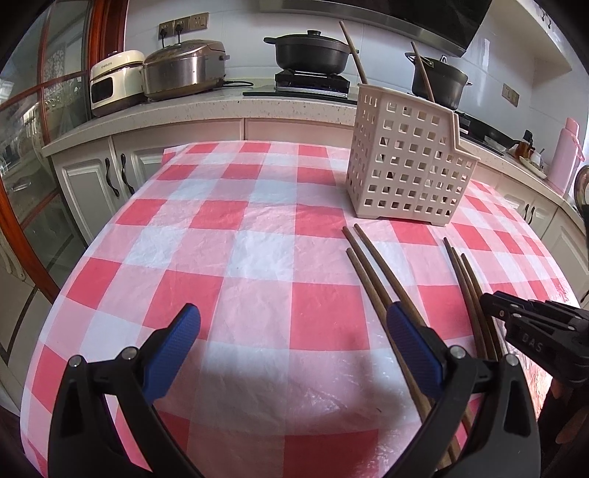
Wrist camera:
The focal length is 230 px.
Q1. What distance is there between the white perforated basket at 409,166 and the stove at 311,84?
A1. 498mm

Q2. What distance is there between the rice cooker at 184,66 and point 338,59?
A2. 455mm

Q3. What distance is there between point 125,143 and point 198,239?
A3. 476mm

